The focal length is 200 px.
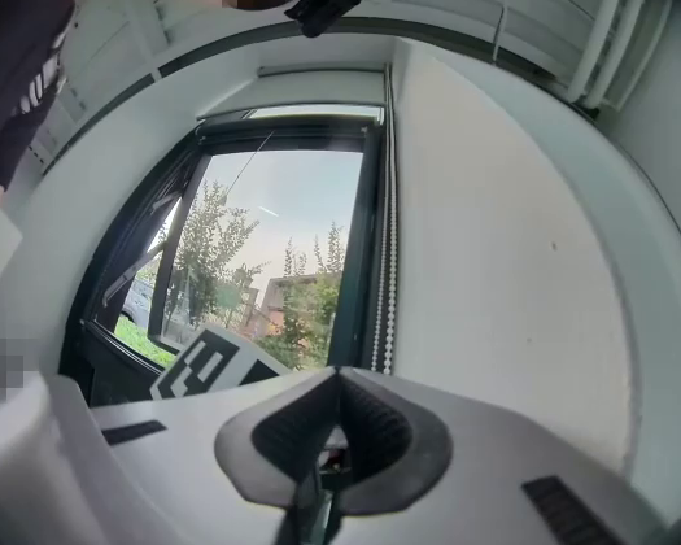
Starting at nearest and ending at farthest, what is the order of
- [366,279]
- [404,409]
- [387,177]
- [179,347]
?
[404,409] → [366,279] → [387,177] → [179,347]

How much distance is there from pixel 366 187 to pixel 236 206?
1.412 ft

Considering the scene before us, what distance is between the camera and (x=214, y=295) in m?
0.51

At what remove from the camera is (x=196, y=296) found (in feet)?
1.71

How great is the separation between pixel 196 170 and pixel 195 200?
0.458ft

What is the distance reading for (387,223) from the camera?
31.3cm

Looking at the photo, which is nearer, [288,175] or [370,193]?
[370,193]

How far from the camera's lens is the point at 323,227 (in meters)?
0.54

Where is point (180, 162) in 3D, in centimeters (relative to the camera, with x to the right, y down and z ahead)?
(-56.7, -38.8, 52.6)

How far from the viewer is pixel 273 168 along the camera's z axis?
0.60 meters

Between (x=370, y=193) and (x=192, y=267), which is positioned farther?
(x=192, y=267)

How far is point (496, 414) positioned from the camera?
4.8 centimetres

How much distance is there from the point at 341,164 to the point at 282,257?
35.2cm

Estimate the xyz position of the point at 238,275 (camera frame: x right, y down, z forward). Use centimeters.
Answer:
(-29.2, 1.0, 52.1)

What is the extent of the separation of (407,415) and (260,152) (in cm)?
80.2

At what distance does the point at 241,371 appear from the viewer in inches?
8.83

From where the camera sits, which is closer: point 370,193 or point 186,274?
point 370,193

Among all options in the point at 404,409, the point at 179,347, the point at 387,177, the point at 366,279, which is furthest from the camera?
the point at 179,347

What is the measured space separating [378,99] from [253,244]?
26.24 inches

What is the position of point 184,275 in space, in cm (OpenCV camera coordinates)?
(-50.5, 1.1, 53.8)

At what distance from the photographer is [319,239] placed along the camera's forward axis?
529 millimetres

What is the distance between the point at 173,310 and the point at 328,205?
602mm

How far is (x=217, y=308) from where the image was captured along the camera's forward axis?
50.5 centimetres
